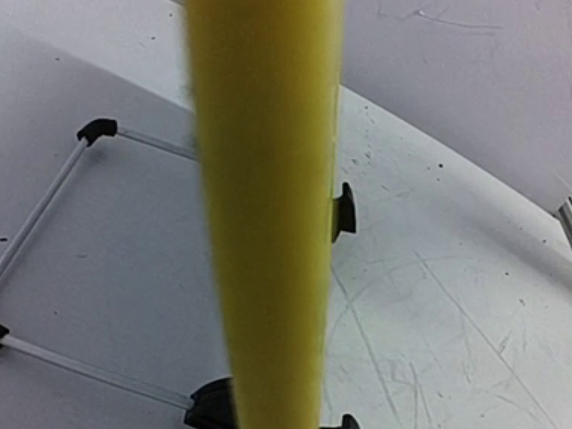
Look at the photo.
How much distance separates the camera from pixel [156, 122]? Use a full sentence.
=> By my estimate, pixel [156, 122] is 34.3 cm from the camera.
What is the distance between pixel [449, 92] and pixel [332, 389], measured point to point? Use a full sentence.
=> The segment joining pixel [449, 92] and pixel [332, 389] has a length of 42.8 cm.
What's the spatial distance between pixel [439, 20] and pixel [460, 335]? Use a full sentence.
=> Pixel [439, 20] and pixel [460, 335] sit about 36.0 cm from each other.
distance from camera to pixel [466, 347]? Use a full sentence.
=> In this image, the depth of pixel [466, 347] is roughly 31.2 cm.
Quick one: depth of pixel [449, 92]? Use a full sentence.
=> The estimated depth of pixel [449, 92] from the camera is 56.2 cm.
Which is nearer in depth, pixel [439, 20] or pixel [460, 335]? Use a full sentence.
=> Between pixel [439, 20] and pixel [460, 335], the one that comes first in depth is pixel [460, 335].
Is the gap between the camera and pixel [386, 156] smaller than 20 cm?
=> No
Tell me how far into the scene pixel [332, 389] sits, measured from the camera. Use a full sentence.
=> Looking through the camera, pixel [332, 389] is about 24.0 cm away.
